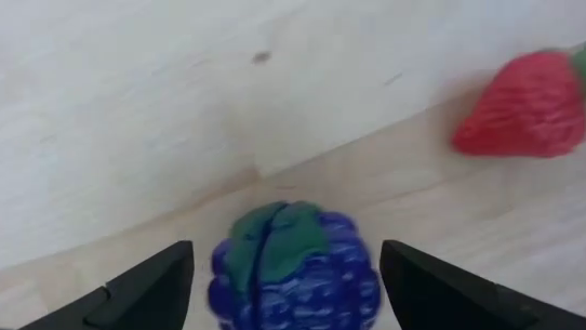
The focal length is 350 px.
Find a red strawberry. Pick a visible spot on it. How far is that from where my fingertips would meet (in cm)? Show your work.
Where the fingertips would meet: pixel (290, 260), depth ≈ 11.0 cm
Red strawberry: pixel (525, 106), depth ≈ 9.5 cm
Forward = object depth - fingertip depth = 9.5 - 11.0 = -1.5 cm
Right of the fingertips ≈ 6.4 cm
Down from the fingertips ≈ -4.4 cm
Straight-line distance = √(forward² + right² + down²) = √((-1.5)² + 6.4² + (-4.4)²) = 7.9 cm
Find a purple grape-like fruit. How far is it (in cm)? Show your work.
Position in the image: (298, 298)
Opposite edges: (212, 276), (379, 309)
Span in pixels = √((379 - 212)² + (309 - 276)²) = 170 px
Real span ≈ 4.6 cm
Distance = focal length × real span / span in pixels = 350 × 4.6 / 170 = 9.5 cm
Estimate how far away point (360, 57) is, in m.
0.117
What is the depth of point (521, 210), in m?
0.130
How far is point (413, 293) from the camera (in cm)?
8.8
